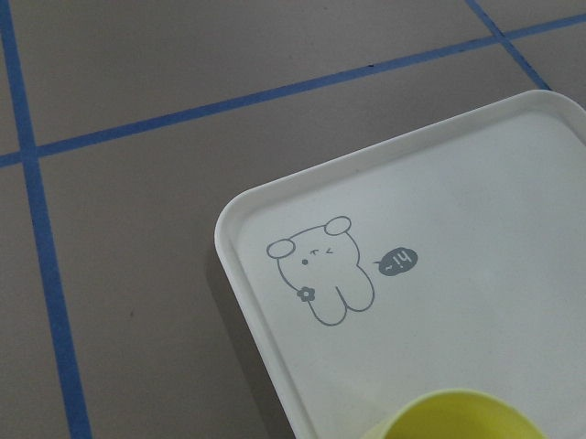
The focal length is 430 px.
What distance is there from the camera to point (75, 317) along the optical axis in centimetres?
24.1

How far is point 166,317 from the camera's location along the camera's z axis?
0.245 meters

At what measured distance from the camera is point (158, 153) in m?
0.295

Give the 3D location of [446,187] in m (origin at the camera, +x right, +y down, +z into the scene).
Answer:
(0.109, -0.024, 0.303)

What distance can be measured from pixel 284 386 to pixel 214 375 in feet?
0.127

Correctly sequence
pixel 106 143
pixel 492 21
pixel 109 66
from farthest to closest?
1. pixel 492 21
2. pixel 109 66
3. pixel 106 143

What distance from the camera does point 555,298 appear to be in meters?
0.272

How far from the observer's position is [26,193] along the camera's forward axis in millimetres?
273

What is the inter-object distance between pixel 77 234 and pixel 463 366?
0.245 m

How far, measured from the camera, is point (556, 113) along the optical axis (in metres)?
0.344

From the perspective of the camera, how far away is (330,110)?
1.075 ft

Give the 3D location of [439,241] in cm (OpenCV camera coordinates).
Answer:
(9.7, 1.3, 28.3)

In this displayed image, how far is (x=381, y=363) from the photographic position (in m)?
0.243

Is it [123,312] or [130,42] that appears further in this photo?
[130,42]

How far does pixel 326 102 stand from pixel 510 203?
0.154 meters

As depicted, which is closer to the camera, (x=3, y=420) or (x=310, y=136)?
(x=3, y=420)

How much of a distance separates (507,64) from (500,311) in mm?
228

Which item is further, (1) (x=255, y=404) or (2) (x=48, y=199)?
(2) (x=48, y=199)

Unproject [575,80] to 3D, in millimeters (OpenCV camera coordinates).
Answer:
(246, -123, 369)

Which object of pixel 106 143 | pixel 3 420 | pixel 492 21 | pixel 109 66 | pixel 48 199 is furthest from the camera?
pixel 492 21

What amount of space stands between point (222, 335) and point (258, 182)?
106mm

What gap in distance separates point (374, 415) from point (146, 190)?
0.195 metres

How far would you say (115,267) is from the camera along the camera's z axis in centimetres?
25.6
